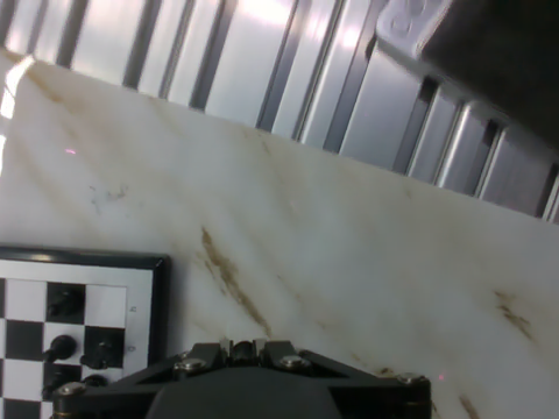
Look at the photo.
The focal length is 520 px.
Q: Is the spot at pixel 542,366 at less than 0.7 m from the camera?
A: yes
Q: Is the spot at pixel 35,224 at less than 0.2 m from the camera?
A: no
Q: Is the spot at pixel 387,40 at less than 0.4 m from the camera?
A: yes
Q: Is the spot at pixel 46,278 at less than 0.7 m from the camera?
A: yes
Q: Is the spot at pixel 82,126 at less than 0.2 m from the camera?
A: no
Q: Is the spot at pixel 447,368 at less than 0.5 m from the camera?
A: yes
